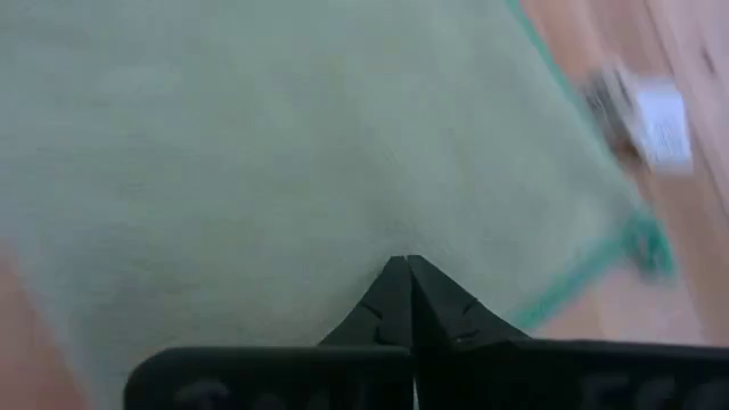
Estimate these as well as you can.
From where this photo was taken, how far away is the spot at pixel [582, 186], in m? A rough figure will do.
0.14
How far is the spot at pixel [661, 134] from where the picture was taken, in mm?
155
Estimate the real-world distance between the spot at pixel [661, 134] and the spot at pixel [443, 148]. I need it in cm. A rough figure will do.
10
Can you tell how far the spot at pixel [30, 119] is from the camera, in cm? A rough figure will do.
10
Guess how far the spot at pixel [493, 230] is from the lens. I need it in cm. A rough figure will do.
13
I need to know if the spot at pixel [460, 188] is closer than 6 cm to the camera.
no
